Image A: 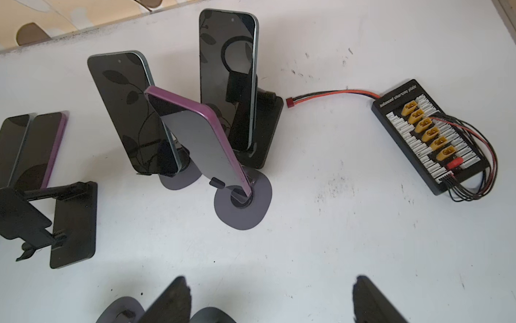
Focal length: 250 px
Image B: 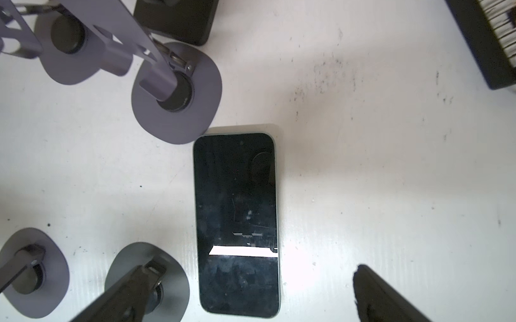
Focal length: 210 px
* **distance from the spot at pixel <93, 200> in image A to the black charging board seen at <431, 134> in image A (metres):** 0.513
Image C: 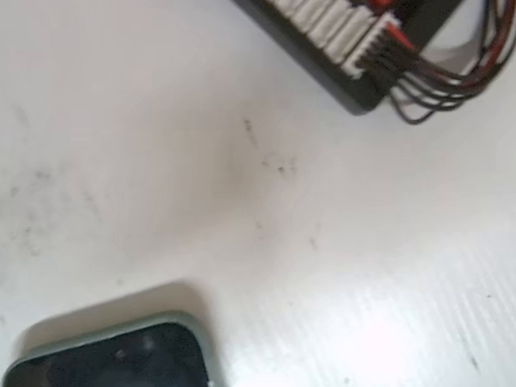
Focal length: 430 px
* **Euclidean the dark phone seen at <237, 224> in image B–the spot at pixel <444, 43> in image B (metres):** 0.217
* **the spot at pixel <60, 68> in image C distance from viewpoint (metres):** 0.149
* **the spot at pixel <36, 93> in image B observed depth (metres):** 0.207
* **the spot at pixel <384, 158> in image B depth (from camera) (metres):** 0.181
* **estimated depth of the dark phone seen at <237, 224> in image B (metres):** 0.191
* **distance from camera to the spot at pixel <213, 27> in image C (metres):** 0.151
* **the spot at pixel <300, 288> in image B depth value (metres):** 0.190
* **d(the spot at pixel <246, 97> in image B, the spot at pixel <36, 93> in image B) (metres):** 0.219
